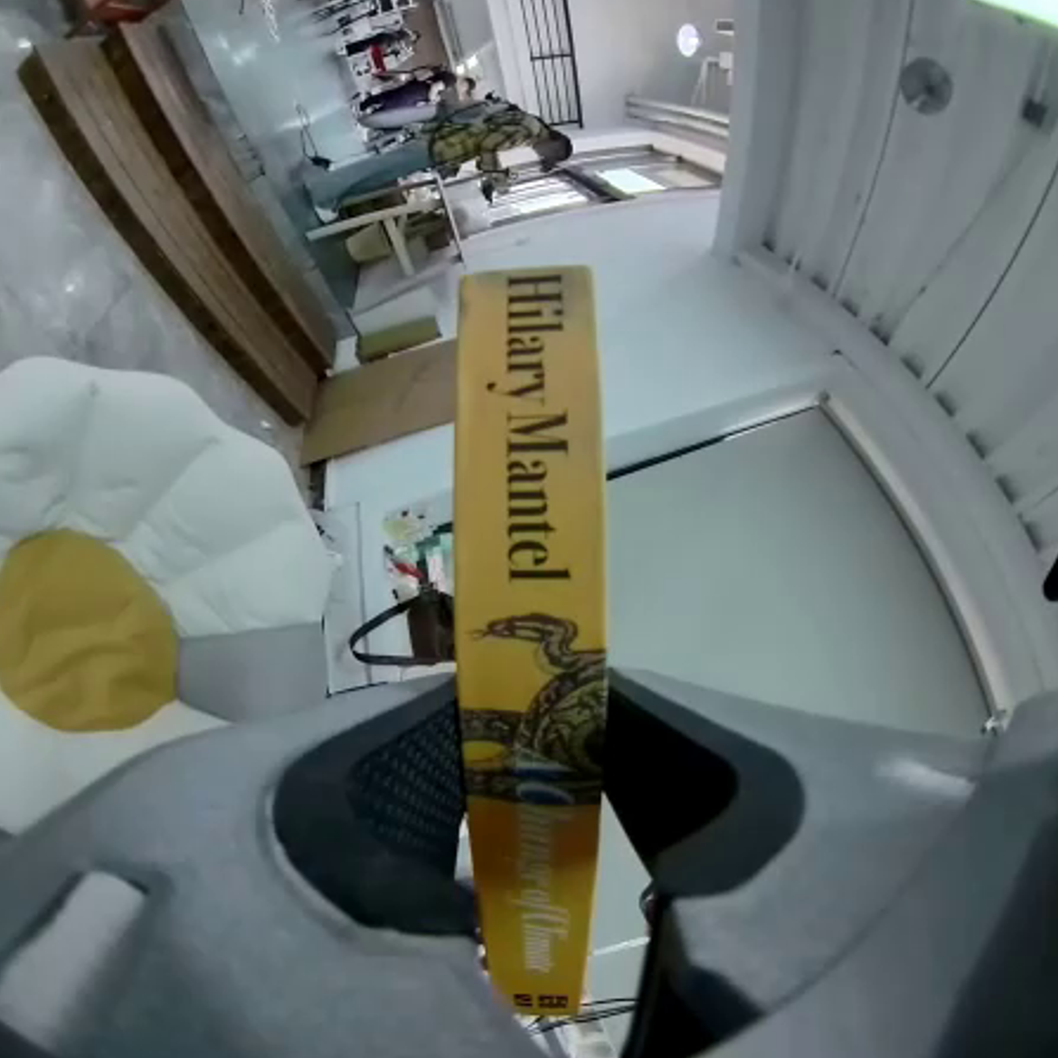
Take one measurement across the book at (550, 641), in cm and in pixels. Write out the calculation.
Physical span ≈ 3.8 cm
Opposite edges: (454, 643), (605, 640)
Apparent span = √((605 − 454)² + (643 − 640)²) = 151 px
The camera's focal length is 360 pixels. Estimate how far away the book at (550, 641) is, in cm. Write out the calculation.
Depth = focal length × physical span ÷ apparent span = 360 × 3.8 ÷ 151 = 9.1 cm
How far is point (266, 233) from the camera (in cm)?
113.6
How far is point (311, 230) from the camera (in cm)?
142.5
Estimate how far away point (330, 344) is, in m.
1.68
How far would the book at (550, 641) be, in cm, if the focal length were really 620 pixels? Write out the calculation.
Depth = focal length × physical span ÷ apparent span = 620 × 3.8 ÷ 151 = 15.6 cm
